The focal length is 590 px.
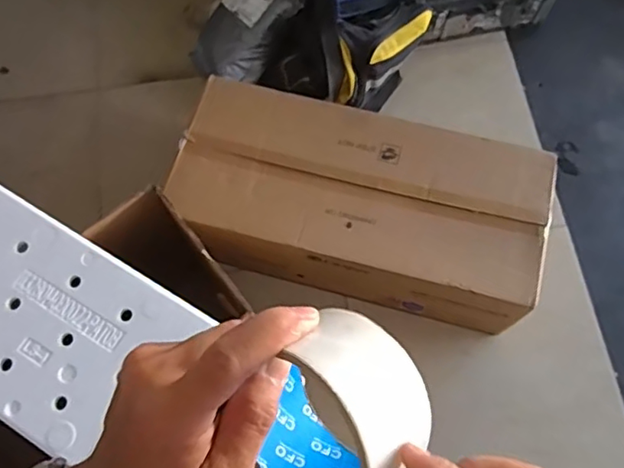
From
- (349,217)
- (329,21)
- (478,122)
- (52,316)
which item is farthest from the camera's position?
(478,122)

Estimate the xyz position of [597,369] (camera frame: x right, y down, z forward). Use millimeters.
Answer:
(642, 305, 1321)

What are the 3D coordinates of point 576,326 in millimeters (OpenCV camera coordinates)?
(595, 209, 1323)

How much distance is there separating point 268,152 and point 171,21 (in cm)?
78.4

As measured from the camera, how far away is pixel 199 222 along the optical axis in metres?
1.272

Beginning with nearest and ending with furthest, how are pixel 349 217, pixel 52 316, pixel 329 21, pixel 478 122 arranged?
1. pixel 52 316
2. pixel 349 217
3. pixel 329 21
4. pixel 478 122

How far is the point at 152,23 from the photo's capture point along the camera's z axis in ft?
5.993

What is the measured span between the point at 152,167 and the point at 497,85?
100.6 cm

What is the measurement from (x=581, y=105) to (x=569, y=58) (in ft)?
0.481

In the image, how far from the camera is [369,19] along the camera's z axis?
1.442 m

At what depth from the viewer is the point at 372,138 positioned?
4.309 feet

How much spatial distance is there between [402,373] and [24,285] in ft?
2.790

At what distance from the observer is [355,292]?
4.478 feet

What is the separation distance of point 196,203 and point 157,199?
10.60 inches

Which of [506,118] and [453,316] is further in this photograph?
[506,118]

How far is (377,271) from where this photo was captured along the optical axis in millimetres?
1280

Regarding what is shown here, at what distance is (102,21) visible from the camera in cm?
182.4

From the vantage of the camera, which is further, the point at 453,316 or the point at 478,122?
the point at 478,122

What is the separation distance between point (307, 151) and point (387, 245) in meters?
0.281

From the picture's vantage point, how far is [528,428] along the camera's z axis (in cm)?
129.3

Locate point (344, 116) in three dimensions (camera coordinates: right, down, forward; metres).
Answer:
(0.072, -0.262, 1.310)

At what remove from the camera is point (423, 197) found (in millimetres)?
1272
